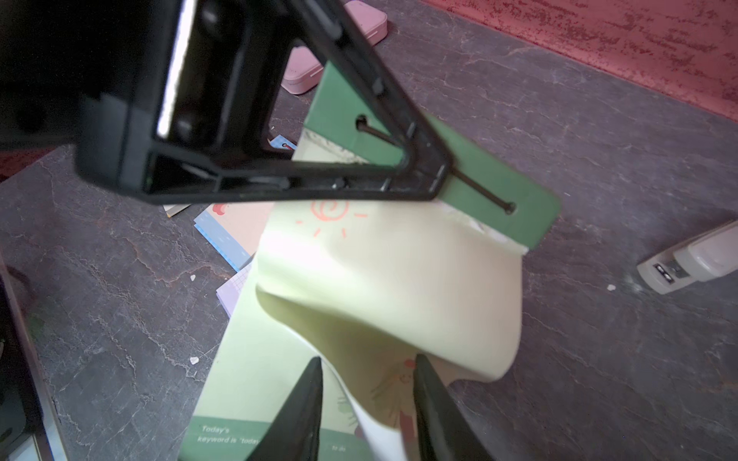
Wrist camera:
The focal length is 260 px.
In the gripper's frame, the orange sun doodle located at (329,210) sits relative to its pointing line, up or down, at 5.4 centimeters up.
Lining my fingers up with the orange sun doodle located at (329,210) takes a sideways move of 1.2 centimeters left.
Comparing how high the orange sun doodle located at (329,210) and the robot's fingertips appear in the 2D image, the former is higher.
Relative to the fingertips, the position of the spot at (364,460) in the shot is lower.
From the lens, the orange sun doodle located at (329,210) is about 8.5 centimeters away.
